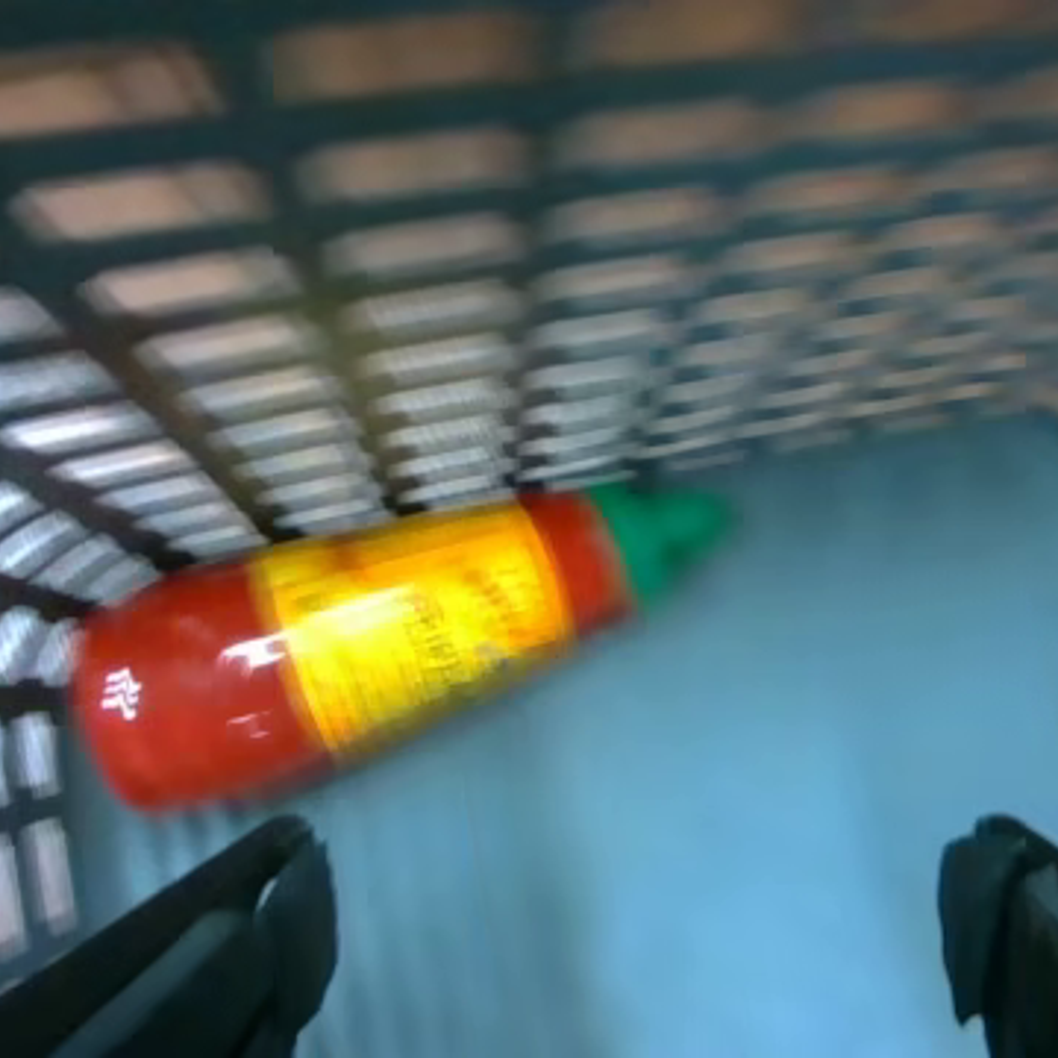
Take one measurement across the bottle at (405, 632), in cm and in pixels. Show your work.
True span ≈ 5.2 cm
Endpoints: (379, 529), (428, 720)
Apparent span = √((428 − 379)² + (720 − 529)²) = 197 px
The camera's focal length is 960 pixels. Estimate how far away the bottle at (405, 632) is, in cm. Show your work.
Distance = focal length × true span / apparent span = 960 × 5.2 / 197 = 25.3 cm
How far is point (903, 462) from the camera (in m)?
0.34
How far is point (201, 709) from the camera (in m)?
0.23
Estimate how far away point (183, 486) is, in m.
0.21
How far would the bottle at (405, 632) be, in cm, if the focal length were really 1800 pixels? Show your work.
Distance = focal length × true span / apparent span = 1800 × 5.2 / 197 = 47.5 cm
